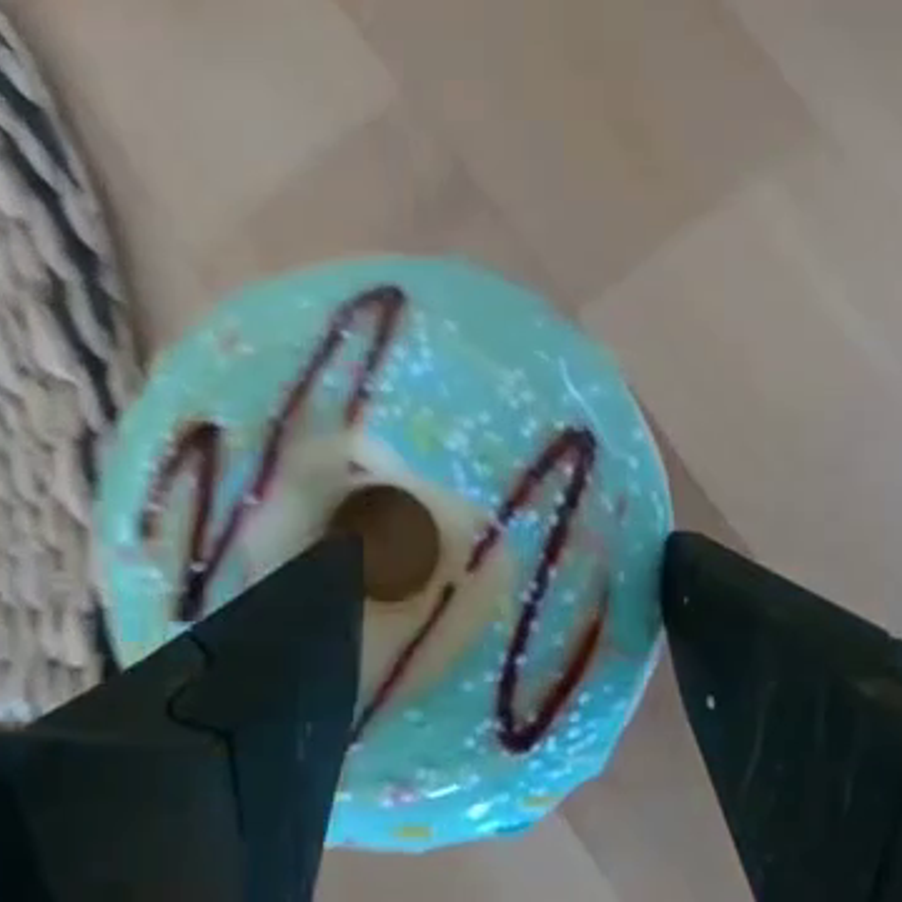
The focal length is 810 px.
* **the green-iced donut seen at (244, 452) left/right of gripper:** Left
